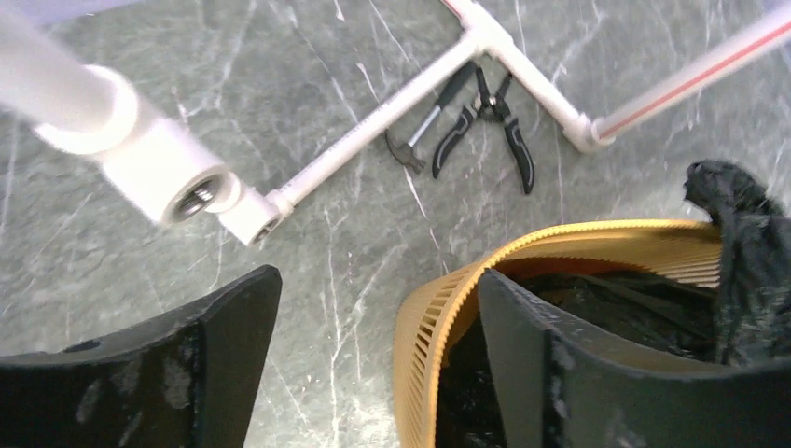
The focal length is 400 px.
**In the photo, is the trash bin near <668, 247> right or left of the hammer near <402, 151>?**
right

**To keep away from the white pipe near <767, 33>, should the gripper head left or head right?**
left

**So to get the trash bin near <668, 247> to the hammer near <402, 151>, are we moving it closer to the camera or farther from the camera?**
farther

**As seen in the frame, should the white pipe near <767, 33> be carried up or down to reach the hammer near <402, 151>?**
down

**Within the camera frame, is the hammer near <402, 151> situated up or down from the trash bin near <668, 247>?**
up

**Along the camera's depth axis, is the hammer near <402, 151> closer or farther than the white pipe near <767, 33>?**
farther

